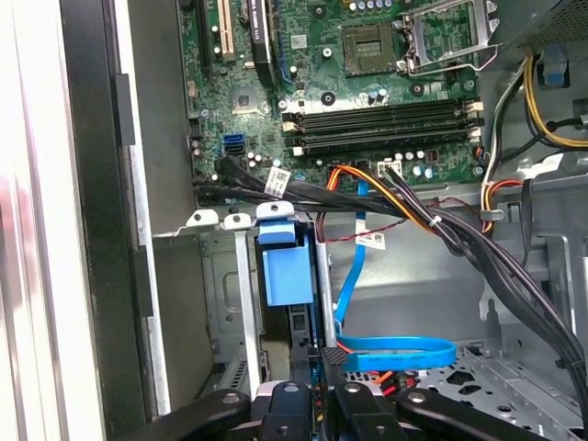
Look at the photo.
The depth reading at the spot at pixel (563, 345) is 0.191 m.
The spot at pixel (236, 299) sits 0.323 m from the camera.
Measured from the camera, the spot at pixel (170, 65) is 0.273 m away.
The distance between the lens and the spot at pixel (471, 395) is 0.246 m.
